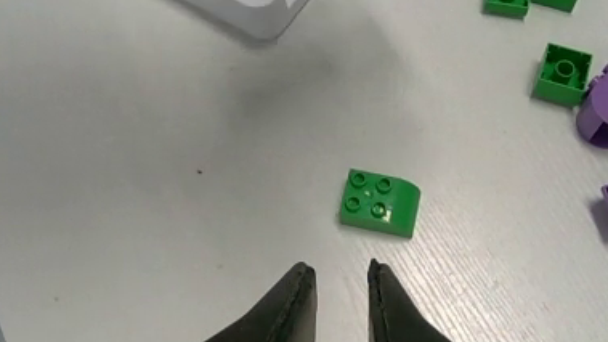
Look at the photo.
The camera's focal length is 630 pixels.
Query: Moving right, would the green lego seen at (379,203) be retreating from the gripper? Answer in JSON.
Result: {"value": true}
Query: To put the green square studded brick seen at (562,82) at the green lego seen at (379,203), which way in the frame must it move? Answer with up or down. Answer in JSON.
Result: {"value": "down"}
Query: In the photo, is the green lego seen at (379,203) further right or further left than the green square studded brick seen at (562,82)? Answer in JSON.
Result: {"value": "left"}
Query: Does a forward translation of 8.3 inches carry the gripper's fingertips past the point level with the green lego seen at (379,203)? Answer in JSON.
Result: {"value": true}
